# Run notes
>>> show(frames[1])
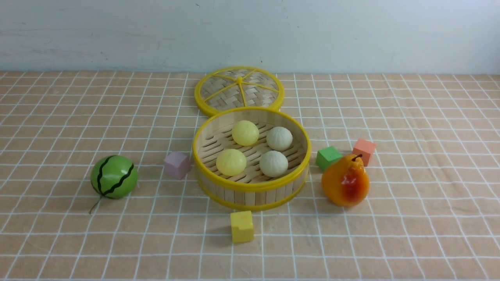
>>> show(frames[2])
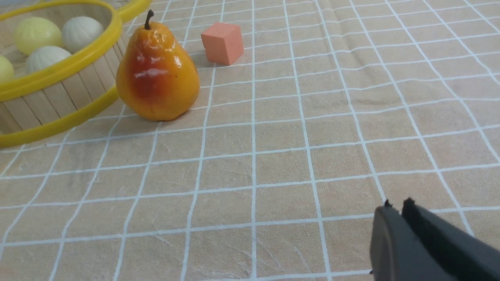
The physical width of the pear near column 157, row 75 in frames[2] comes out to 82 mm.
